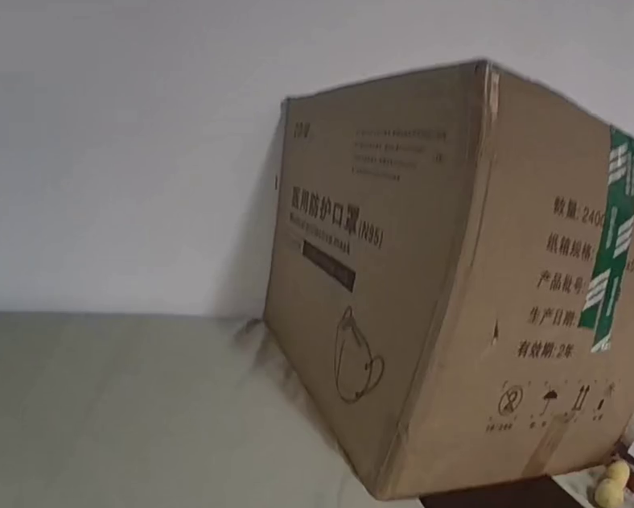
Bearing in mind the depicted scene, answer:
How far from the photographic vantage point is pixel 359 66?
40.20 inches

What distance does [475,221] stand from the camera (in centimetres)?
45.0

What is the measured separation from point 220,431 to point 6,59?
2.675ft

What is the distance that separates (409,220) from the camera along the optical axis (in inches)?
21.27

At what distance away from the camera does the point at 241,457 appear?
0.53 metres

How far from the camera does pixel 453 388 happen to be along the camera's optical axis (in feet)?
1.62

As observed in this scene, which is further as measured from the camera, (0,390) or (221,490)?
(0,390)

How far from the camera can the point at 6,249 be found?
2.623ft

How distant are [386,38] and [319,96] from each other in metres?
0.35

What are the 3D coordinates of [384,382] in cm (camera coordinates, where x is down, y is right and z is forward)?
(15.0, 8.8, 54.8)

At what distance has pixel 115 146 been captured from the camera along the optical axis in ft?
2.81

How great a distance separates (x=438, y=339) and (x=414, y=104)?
0.870ft

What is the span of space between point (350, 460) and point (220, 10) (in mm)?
868

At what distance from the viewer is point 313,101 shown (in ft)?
2.74

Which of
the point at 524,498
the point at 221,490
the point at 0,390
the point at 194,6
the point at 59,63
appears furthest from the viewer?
the point at 194,6

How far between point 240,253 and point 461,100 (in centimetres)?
66.3

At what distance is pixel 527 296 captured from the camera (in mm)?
497

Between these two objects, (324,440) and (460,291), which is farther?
(324,440)

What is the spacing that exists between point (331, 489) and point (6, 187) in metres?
0.82

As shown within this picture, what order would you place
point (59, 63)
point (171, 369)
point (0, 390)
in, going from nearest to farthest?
point (0, 390), point (171, 369), point (59, 63)

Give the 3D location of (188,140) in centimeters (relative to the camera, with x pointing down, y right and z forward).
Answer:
(-24.0, -25.3, 91.5)

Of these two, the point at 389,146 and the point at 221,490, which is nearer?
the point at 221,490

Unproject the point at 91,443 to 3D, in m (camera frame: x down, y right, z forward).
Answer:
(0.230, -0.264, 0.470)
